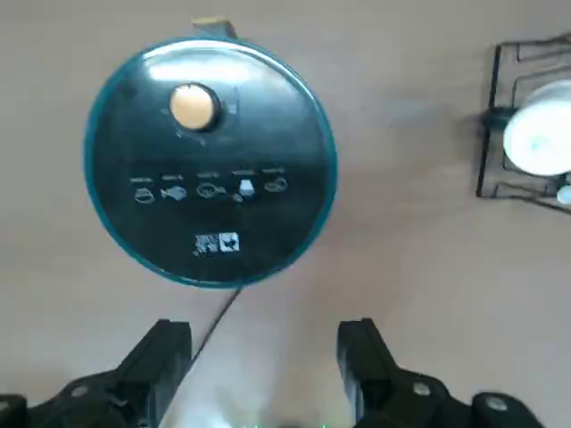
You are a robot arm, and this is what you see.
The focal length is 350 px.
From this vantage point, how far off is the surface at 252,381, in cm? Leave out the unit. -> 65.6
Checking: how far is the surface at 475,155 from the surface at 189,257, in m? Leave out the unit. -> 0.465
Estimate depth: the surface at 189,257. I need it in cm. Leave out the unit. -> 30.3
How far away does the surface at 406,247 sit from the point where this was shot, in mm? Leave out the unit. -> 580
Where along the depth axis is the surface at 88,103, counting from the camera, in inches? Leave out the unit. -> 20.4
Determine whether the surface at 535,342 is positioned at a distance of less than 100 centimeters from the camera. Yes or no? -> Yes
